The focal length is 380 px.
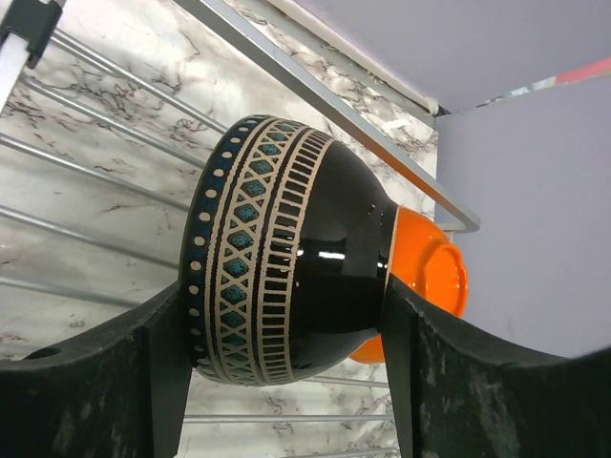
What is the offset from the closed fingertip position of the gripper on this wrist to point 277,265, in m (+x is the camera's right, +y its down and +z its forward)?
(-0.003, -0.010, -0.041)

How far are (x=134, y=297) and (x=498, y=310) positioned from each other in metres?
0.37

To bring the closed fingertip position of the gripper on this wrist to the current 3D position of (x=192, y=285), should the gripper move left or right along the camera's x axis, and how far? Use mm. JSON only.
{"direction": "left", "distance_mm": 29}

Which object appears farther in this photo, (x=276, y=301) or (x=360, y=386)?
(x=360, y=386)

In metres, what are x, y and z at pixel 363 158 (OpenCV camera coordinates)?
(0.051, -0.067, 0.346)

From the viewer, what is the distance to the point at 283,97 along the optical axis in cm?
28.0

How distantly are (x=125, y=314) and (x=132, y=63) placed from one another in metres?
0.16

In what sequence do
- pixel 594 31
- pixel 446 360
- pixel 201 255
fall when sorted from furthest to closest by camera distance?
pixel 594 31
pixel 201 255
pixel 446 360

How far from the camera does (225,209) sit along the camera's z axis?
110 millimetres

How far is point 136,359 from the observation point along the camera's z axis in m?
0.08

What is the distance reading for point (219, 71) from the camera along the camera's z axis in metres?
0.24

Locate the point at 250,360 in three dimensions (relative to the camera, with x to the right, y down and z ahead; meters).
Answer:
(-0.018, 0.041, 0.118)

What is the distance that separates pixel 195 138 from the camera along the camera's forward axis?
0.755 ft

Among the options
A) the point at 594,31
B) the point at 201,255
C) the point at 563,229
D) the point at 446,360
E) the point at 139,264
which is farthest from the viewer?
the point at 563,229

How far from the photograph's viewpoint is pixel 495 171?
43.2 cm

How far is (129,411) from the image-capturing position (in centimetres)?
8.1

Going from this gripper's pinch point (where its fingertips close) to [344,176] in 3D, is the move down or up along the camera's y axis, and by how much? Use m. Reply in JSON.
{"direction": "up", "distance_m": 0.038}

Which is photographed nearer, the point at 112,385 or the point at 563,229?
the point at 112,385

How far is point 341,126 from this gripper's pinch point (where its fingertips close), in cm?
8.5

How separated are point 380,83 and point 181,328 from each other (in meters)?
0.34

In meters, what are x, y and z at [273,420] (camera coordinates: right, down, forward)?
(-0.025, 0.134, 0.265)

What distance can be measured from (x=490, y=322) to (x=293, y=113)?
0.31 m

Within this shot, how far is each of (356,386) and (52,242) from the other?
26.2cm

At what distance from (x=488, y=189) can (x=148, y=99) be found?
37.5 cm

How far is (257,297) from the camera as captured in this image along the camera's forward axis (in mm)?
109

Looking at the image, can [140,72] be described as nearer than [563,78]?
Yes

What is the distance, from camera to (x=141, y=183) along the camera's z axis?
0.21 m
